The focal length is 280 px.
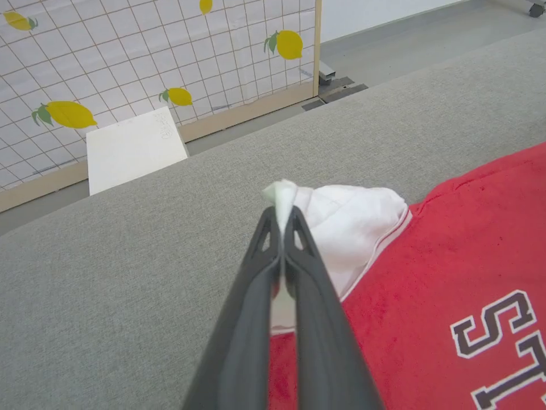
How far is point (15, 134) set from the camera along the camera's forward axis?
0.620 meters

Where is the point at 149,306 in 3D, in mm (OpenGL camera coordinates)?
(-98, -80, -221)

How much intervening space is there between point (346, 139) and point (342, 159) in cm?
3.6

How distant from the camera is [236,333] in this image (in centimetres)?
6.1

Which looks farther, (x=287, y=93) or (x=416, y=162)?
(x=287, y=93)

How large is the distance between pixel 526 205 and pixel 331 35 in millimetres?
976

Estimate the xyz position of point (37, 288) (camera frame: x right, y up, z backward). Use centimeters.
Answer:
(-21.2, -7.5, -24.3)

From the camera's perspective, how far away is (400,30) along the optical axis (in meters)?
1.102

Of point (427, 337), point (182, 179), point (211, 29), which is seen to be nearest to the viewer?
point (427, 337)

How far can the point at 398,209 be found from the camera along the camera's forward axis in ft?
0.598

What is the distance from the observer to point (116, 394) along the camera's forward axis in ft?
0.621

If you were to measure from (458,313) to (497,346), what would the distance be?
0.030 metres

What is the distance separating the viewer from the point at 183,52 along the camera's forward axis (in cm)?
65.0

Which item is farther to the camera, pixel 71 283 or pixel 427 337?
pixel 71 283

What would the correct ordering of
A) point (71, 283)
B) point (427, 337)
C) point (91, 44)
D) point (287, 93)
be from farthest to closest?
point (287, 93) → point (91, 44) → point (71, 283) → point (427, 337)

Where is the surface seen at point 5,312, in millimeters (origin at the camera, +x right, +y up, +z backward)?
(-235, -95, -234)

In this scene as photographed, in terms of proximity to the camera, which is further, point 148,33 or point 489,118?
point 148,33

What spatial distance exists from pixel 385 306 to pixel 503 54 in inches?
17.39

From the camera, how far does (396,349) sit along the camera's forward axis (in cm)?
18.7

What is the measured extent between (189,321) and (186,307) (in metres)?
0.011

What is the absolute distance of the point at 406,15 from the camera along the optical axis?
41.81 inches

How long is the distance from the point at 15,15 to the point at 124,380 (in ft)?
2.169

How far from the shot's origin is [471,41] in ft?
3.487
